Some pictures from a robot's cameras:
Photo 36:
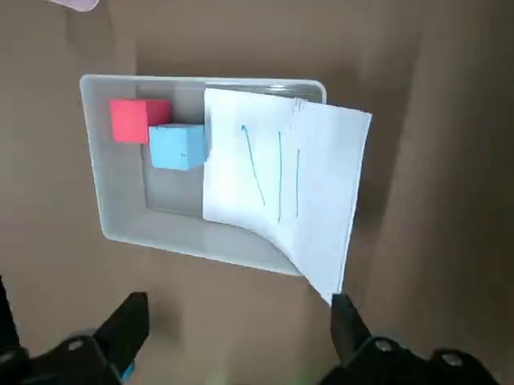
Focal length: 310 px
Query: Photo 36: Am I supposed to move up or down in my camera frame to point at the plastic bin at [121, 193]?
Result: Go up to aim at the plastic bin at [121, 193].
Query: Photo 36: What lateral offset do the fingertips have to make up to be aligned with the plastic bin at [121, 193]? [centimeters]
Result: Probably 21.8 centimeters to the left.
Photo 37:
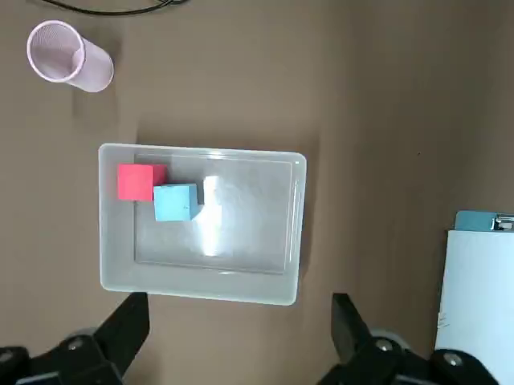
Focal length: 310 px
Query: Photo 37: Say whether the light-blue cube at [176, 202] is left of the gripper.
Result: yep
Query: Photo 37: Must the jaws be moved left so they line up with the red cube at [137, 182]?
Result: yep
